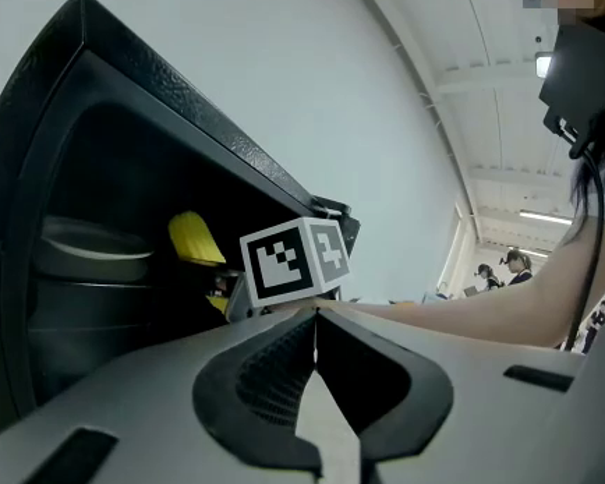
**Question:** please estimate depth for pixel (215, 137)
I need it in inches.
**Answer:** ~4.9 inches

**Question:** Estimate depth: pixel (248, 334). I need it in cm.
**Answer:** ~8.6 centimeters

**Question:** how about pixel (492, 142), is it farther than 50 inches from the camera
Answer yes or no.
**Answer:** Yes

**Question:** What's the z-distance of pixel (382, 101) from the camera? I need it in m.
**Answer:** ~1.259 meters

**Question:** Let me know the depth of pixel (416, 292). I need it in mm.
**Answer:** ~2501 millimeters

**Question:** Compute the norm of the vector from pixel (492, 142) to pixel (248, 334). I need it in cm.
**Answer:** ~326.3 centimeters

